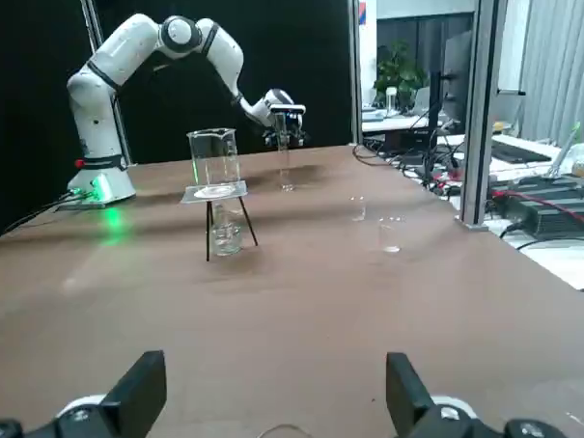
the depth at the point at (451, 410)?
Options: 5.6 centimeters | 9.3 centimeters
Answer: 9.3 centimeters
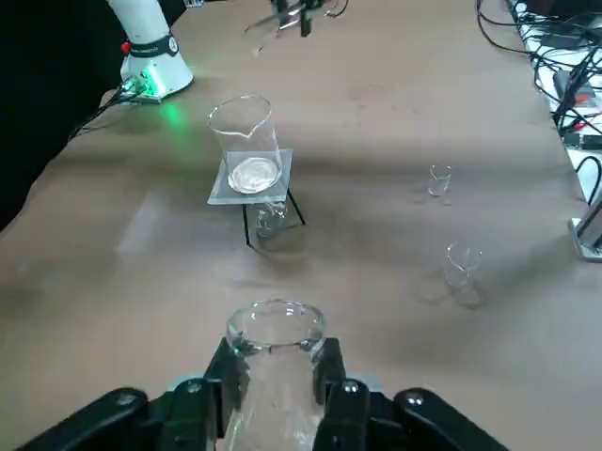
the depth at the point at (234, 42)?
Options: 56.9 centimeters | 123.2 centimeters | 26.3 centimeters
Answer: 123.2 centimeters
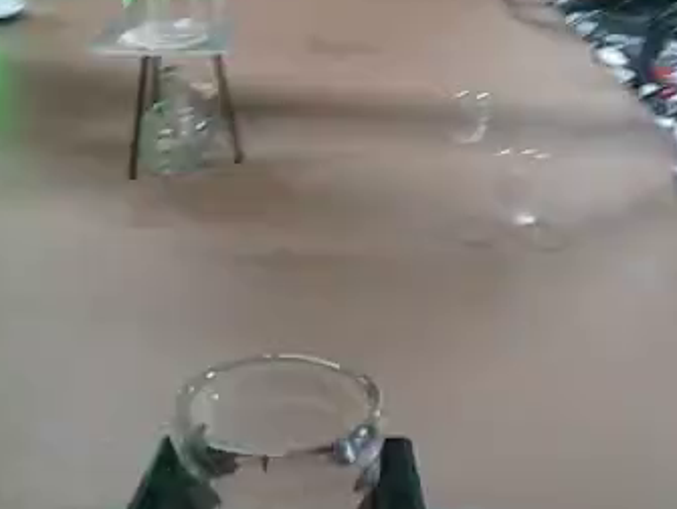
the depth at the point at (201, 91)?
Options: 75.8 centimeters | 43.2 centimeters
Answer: 75.8 centimeters
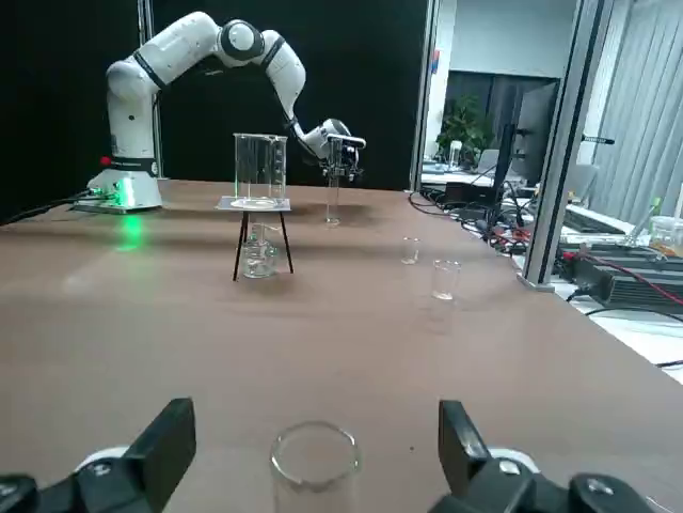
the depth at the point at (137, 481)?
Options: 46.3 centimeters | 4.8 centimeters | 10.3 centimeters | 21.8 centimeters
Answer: 10.3 centimeters
